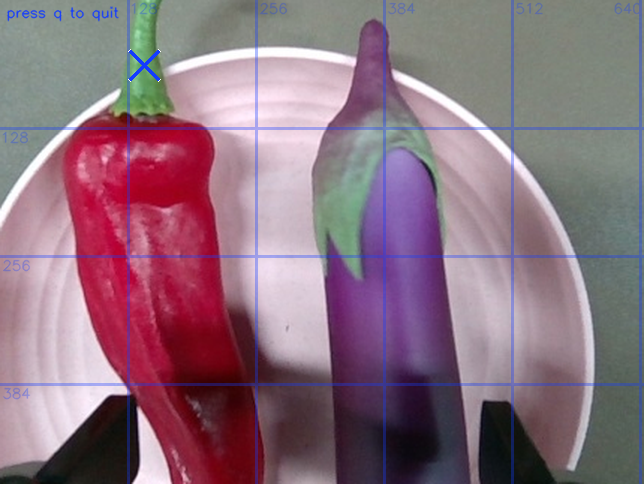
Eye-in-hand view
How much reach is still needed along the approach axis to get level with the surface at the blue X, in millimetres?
10 mm

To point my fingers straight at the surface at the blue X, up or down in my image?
up

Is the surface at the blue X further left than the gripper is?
yes

